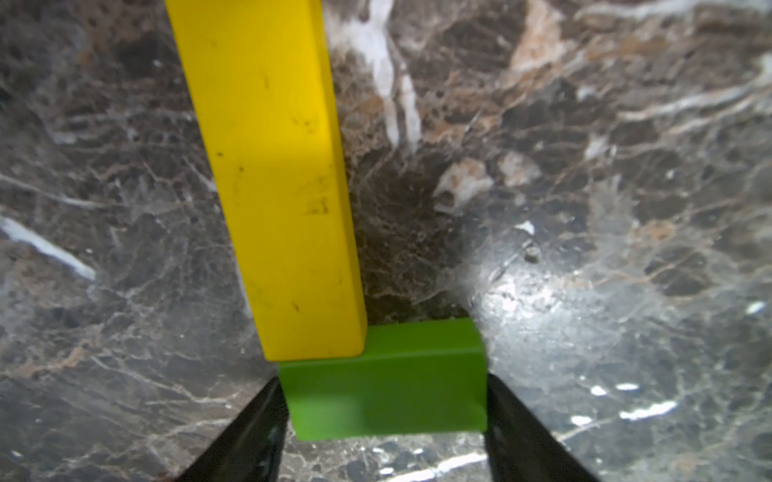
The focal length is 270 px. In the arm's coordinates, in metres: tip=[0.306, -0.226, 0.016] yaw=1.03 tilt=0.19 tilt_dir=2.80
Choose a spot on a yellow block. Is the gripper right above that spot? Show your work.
Yellow block: pixel (293, 129)
Where the gripper would land: (379, 386)
Error right in the picture ≈ -0.017 m
Error up in the picture ≈ 0.079 m
Picture right, in the arm's axes = (cos(yaw), sin(yaw)) = (cos(1.03), sin(1.03)) = (0.515, 0.857)
Picture up, in the arm's axes = (-sin(yaw), cos(yaw)) = (-0.857, 0.515)
Move = error right · picture right + error up · picture up = -0.017 · (0.515, 0.857) + 0.079 · (-0.857, 0.515) = (-0.076, 0.026) m
New position = tip + move = (0.306, -0.226) + (-0.076, 0.026) = (0.230, -0.200) m
Distance to move = √((-0.076)² + 0.026²) = 0.080 m
Lined up (within 0.02 m)? 0.080 ≥ 0.02, so no
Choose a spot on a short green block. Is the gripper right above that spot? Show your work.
Short green block: pixel (411, 387)
Where the gripper would land: (379, 386)
Error right in the picture ≈ 0.009 m
Error up in the picture ≈ 0.014 m
Picture right, in the arm's axes = (cos(yaw), sin(yaw)) = (cos(1.03), sin(1.03)) = (0.515, 0.857)
Picture up, in the arm's axes = (-sin(yaw), cos(yaw)) = (-0.857, 0.515)
Move = error right · picture right + error up · picture up = 0.009 · (0.515, 0.857) + 0.014 · (-0.857, 0.515) = (-0.007, 0.015) m
New position = tip + move = (0.306, -0.226) + (-0.007, 0.015) = (0.299, -0.211) m
Distance to move = √((-0.007)² + 0.015²) = 0.017 m
Lined up (within 0.02 m)? 0.017 < 0.02, so yes
